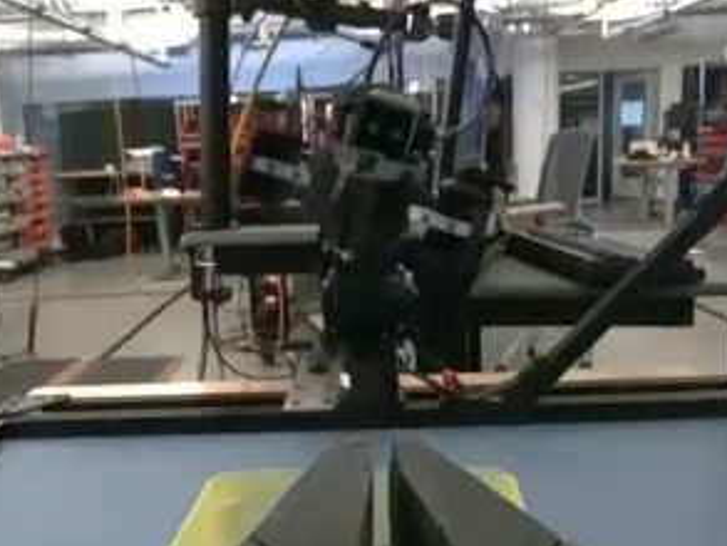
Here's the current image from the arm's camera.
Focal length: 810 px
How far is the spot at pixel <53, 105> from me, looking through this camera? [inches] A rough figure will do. 208 inches
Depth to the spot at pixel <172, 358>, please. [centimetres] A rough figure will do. 387 centimetres
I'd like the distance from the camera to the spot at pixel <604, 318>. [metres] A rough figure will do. 0.77 metres
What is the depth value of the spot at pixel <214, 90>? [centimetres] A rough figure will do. 123 centimetres
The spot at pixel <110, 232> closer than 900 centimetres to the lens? Yes
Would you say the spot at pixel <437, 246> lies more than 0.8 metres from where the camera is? Yes
